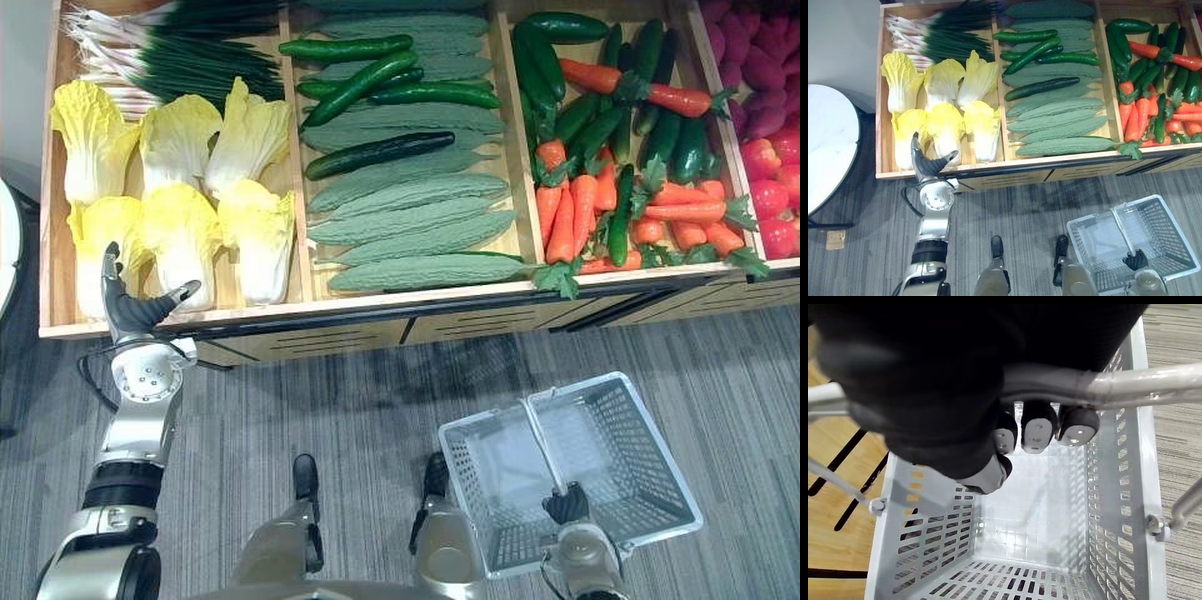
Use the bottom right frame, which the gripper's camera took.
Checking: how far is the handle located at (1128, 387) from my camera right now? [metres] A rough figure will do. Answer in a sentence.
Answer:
It's about 0.06 metres away.
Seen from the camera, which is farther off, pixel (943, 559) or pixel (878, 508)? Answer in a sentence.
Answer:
Pixel (943, 559) is more distant.
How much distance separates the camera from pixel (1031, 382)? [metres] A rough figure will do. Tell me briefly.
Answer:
0.06 metres or so.
